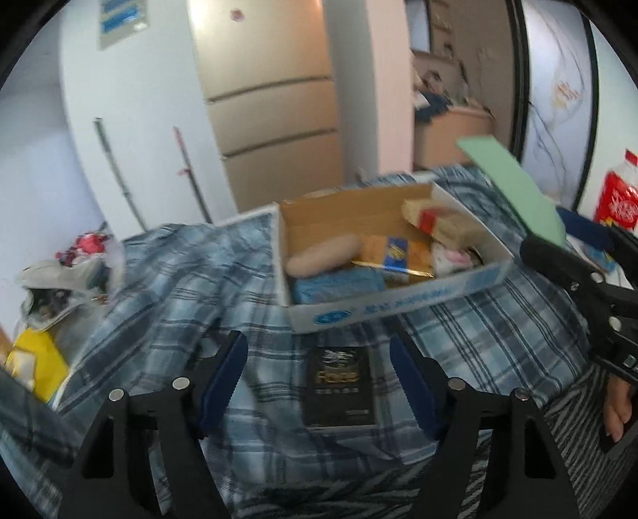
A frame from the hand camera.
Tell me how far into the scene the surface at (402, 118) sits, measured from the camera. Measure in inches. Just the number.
41.8
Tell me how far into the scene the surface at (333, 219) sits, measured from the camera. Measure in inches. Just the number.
13.2
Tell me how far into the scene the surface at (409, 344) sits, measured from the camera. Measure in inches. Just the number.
3.7
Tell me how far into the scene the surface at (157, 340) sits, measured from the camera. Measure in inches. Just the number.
7.5
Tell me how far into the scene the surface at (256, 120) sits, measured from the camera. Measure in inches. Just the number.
31.7
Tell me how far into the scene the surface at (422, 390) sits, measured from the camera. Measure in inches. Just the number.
2.8
